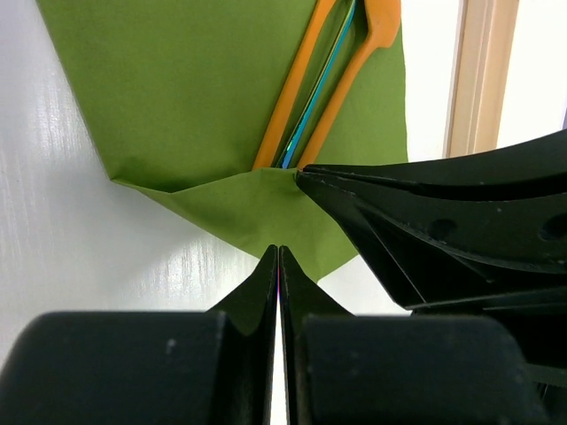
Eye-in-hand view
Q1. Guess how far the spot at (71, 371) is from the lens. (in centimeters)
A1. 3.1cm

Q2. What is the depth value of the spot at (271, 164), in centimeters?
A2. 17.9cm

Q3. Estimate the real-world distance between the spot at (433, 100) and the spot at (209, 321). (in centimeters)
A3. 28.1cm

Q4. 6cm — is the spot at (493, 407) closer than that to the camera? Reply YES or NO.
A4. YES

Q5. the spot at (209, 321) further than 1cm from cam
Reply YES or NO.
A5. YES

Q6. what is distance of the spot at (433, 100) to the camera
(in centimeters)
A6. 26.7cm

